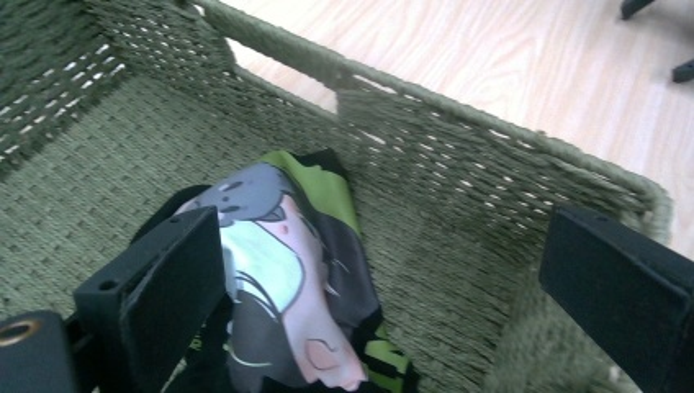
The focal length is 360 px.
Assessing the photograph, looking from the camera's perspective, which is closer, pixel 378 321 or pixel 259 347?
pixel 259 347

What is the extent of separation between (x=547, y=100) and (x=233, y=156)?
0.28 metres

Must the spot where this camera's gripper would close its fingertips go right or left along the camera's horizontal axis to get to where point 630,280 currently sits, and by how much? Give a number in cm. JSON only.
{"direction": "right", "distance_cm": 4.4}

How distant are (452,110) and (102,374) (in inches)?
5.87

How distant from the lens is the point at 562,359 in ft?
0.48

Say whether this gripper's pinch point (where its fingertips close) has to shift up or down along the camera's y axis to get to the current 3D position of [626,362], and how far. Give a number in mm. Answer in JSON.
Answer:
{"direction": "down", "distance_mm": 26}

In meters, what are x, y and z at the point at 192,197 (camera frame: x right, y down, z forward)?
(-0.096, 0.001, 0.222)

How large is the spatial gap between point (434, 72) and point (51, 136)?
33.0cm

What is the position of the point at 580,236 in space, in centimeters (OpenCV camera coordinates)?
(5.3, 0.9, 7.9)

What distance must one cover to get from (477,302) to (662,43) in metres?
0.36

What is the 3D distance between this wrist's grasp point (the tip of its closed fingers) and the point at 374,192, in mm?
156

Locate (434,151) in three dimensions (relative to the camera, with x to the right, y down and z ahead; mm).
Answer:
(48, -24, 190)

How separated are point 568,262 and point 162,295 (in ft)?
0.29

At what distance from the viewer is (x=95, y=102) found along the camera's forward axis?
0.29 meters

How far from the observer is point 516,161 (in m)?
0.16

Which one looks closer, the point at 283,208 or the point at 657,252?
the point at 657,252

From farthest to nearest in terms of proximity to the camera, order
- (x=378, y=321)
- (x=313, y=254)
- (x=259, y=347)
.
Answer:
1. (x=378, y=321)
2. (x=313, y=254)
3. (x=259, y=347)

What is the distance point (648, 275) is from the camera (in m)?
0.06

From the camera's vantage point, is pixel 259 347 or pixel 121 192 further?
pixel 121 192

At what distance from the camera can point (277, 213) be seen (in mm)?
183

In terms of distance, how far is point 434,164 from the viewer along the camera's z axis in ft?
0.65

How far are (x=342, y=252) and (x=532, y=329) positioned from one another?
116 mm

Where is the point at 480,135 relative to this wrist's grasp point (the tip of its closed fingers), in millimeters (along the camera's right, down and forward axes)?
(51, -34, 48)

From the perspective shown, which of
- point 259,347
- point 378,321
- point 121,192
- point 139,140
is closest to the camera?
point 259,347

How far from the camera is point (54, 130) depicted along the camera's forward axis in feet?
0.92

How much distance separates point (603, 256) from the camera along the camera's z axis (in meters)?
0.07

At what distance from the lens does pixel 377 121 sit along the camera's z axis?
19.3 centimetres
